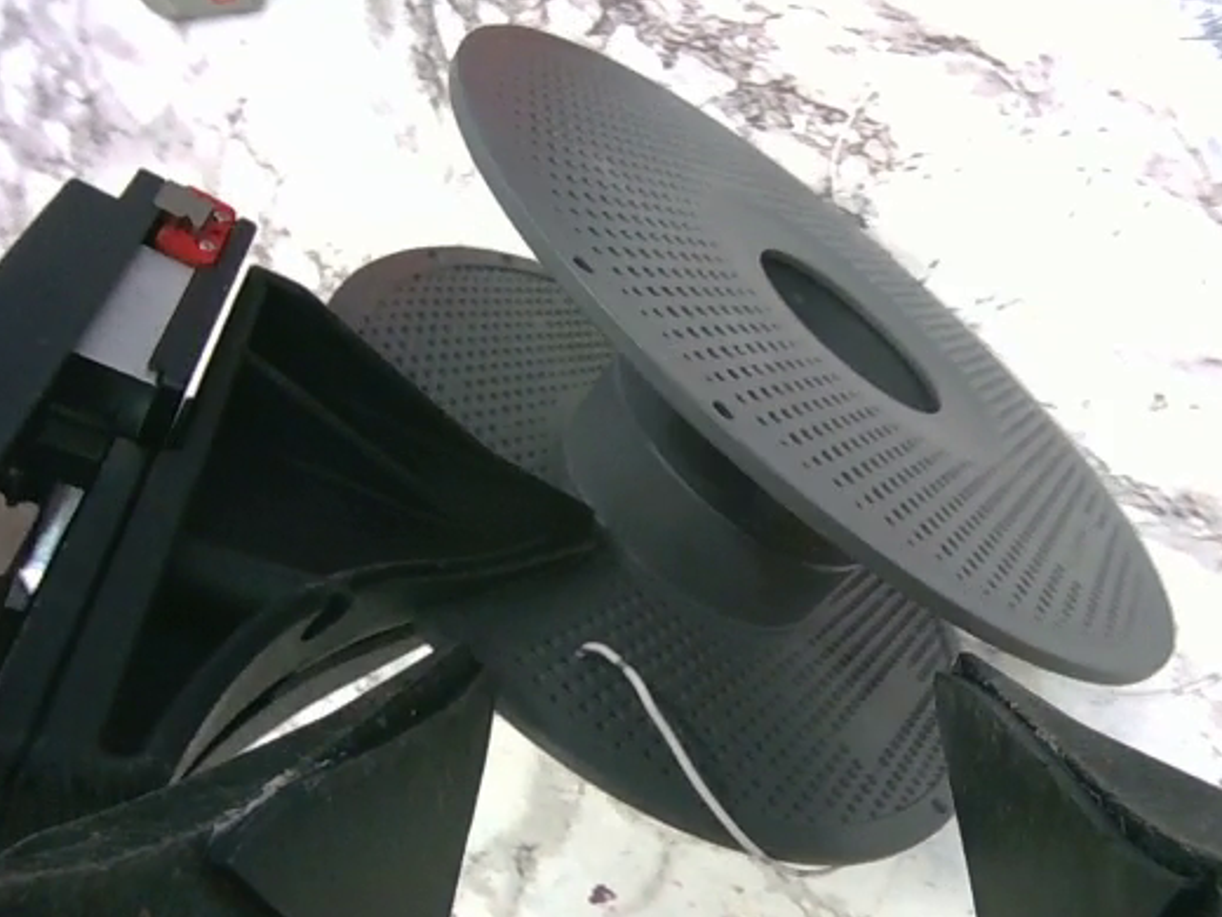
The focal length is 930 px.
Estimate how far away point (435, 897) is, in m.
0.124
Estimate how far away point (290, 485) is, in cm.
14.6
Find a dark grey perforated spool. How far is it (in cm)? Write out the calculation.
Pixel: (673, 231)
Edge pixels: (466, 42), (1149, 670)
Size in pixels = sqrt((1149 - 466)**2 + (670 - 42)**2) = 928 px
True size ~ 17.1 cm
Depth = focal length * true size / size in pixels = 930 * 17.1 / 928 = 17.1 cm
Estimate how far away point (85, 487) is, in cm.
11.1
